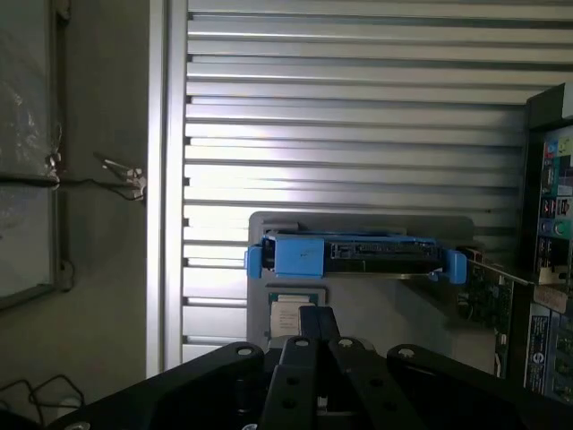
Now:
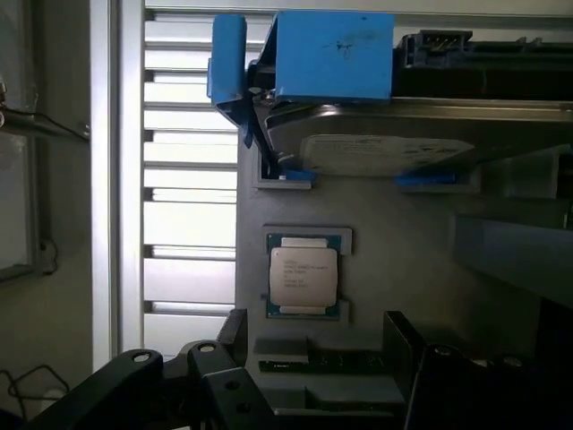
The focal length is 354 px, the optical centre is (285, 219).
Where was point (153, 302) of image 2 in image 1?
[188, 336]
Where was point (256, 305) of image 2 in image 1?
[262, 339]
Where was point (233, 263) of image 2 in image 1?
[244, 309]
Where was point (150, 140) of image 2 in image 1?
[188, 224]
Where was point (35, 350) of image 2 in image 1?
[53, 361]
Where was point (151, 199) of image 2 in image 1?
[188, 265]
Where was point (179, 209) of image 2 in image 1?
[207, 272]
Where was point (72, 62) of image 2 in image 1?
[90, 100]
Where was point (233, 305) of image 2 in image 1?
[245, 338]
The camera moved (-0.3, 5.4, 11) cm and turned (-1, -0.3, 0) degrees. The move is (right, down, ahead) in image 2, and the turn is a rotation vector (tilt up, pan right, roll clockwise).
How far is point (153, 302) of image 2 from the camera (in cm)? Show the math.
Same point in image 1: (188, 336)
Lens distortion: small
Without the rotation = (188, 336) rotated by (1, 0.3, 0) degrees = (191, 329)
Shift in x = 191 - 153 = 38 px
Pixels from centre = 191 - 285 = -94 px
Depth = (focal length × move right - pixels from centre × move ahead) / shift = (354 × (-0.3) - (-94) × 11) / 38 = (-106.2 - (-1034)) / 38 = 927.8 / 38 = 24.4 cm
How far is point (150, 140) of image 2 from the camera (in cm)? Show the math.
Same point in image 1: (188, 224)
Lens distortion: small
Without the rotation = (188, 224) rotated by (1, 0.3, 0) degrees = (190, 218)
Shift in y = 218 - 140 = 78 px
Pixels from centre = 218 - 219 = -1 px
Depth = (focal length × move down - pixels from centre × move ahead) / shift = (354 × 5.4 - (-1) × 11) / 78 = (1911.6 - (-11)) / 78 = 1922.6 / 78 = 24.6 cm
